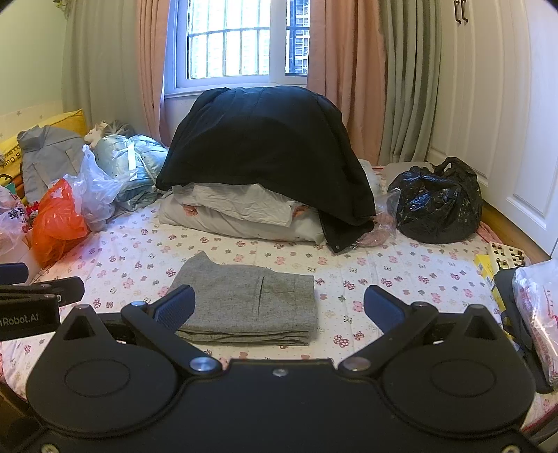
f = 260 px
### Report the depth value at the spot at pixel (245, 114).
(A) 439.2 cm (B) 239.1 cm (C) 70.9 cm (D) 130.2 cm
C

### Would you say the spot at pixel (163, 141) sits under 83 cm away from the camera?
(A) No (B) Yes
A

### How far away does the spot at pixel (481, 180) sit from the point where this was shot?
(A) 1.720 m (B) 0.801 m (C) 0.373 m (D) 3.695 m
B

